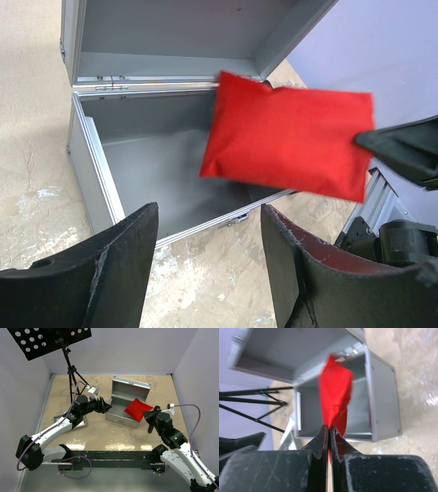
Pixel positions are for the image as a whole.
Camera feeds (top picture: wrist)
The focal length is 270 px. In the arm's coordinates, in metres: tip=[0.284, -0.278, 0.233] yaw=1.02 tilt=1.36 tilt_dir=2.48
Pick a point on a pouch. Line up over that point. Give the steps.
Pouch: at (287, 147)
Spot straight below the gripper: (126, 261)
Offset right in the image ≈ 0.123 m
Offset up in the image ≈ 0.109 m
Image right, in the arm's axes = (cos(yaw), sin(yaw)) = (cos(1.02), sin(1.02)) = (0.523, 0.852)
Image up, in the arm's axes = (-sin(yaw), cos(yaw)) = (-0.852, 0.523)
Move = offset right * image right + offset up * image up = 0.123 * (0.523, 0.852) + 0.109 * (-0.852, 0.523) = (-0.029, 0.162) m
Goal = tip + move = (0.284, -0.278) + (-0.029, 0.162) = (0.255, -0.116) m
Distance to move = sqrt((-0.029)^2 + 0.162^2) = 0.165 m
Lined up to begin with (within 0.02 m)? 0.165 >= 0.02, so no
